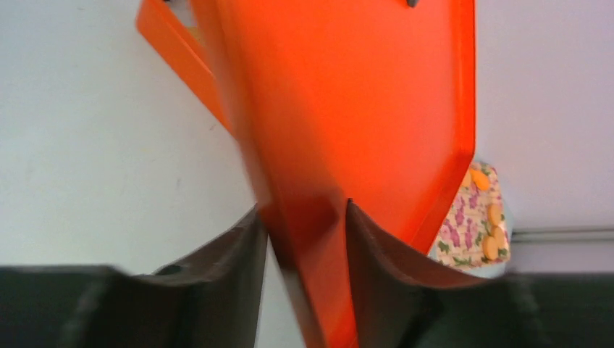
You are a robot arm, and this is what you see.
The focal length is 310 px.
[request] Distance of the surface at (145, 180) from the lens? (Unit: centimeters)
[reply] Approximately 28.3 cm.
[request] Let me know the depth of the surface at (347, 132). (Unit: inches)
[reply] Approximately 6.2 in.
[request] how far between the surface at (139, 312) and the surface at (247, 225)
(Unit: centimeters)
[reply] Approximately 7.1 cm.
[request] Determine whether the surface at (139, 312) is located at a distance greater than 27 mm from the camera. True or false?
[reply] True.
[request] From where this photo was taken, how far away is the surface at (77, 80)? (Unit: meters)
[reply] Approximately 0.267 m.
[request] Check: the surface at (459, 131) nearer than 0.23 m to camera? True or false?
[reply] False.
